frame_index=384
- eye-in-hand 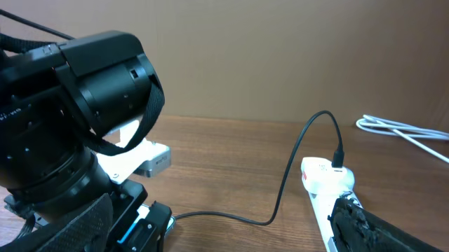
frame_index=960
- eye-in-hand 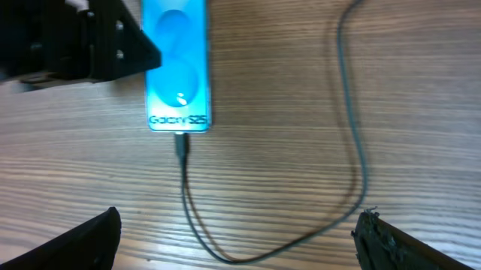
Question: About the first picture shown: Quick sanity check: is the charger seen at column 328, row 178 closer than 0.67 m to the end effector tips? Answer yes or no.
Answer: yes

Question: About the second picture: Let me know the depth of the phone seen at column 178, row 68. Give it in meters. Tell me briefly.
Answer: About 0.245 m.

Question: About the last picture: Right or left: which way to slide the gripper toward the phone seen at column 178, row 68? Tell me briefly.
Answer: From what I can see, left.

